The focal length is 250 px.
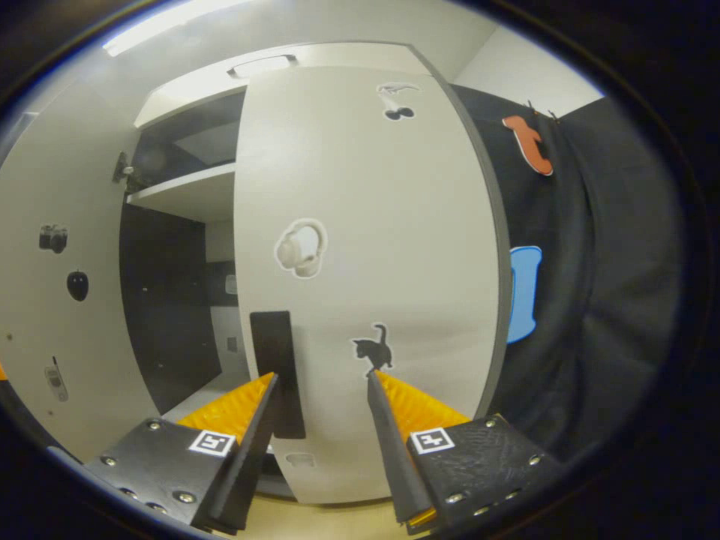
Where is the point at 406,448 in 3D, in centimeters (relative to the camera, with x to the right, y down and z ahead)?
(2.0, 7.2, 6.3)

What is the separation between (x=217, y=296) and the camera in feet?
1.668

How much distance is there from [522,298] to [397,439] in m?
0.658

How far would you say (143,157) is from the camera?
25.1 centimetres

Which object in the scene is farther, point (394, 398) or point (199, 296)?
point (199, 296)

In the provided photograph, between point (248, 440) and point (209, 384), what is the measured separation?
53.9 cm

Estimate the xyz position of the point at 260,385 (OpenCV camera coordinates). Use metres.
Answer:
(-0.053, 0.073, 0.111)

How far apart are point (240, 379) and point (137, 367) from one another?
0.285 meters

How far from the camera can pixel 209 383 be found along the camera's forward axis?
0.434 meters

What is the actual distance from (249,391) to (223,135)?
51.0cm

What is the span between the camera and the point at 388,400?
4.13 inches

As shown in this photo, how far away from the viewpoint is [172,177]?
35.3 cm

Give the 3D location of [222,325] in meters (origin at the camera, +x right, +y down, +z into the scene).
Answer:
(-0.338, 0.157, 0.513)

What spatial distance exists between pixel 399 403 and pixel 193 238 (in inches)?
22.46

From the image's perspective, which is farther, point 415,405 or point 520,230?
point 520,230

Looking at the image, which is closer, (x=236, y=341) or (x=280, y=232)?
(x=280, y=232)

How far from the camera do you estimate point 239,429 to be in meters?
0.069

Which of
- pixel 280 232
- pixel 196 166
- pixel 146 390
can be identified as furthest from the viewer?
pixel 196 166

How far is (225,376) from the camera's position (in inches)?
19.11

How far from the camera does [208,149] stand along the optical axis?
16.00 inches

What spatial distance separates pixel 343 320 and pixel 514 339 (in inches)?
25.59

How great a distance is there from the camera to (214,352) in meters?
0.495

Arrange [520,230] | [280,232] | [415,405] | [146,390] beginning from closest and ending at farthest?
[415,405] → [280,232] → [146,390] → [520,230]
